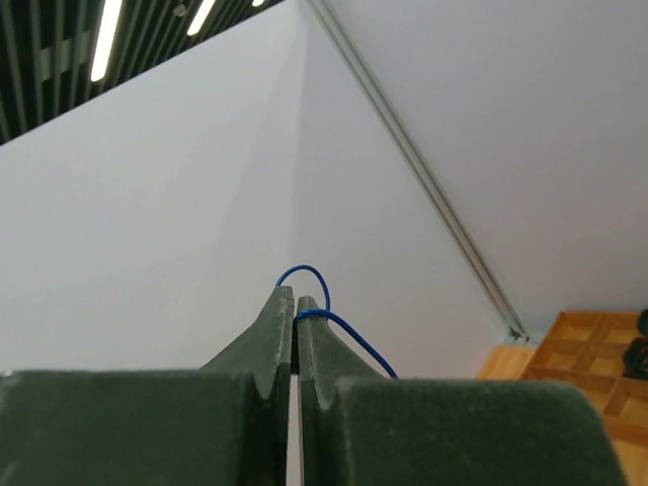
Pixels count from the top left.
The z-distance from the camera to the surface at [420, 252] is 100.3 cm.
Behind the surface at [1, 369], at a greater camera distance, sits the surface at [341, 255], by 32.3 cm.
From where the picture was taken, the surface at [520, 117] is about 81.4 cm away.
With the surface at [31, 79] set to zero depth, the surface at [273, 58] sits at -196.2 cm.
